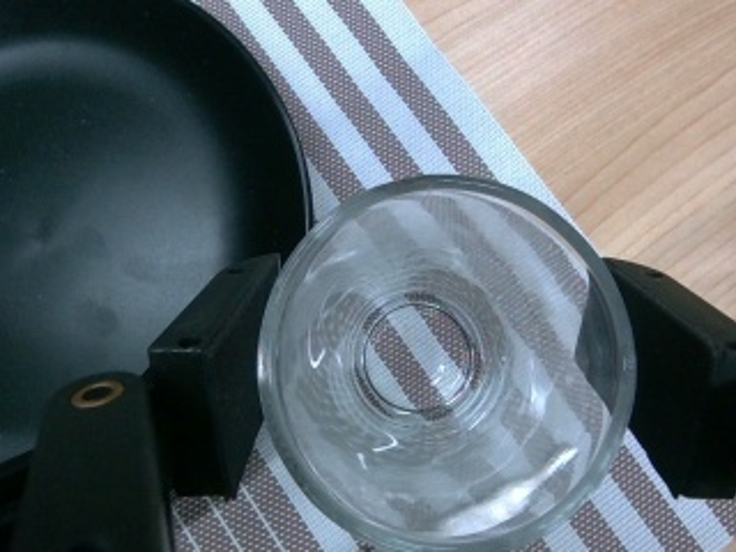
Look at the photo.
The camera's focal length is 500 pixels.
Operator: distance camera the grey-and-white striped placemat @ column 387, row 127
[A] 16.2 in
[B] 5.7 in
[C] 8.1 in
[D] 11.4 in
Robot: C
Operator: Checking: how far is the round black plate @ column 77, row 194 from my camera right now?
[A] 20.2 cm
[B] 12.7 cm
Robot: A
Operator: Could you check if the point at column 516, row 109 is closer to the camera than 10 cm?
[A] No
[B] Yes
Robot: A
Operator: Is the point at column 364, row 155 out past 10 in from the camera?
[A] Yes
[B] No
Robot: B
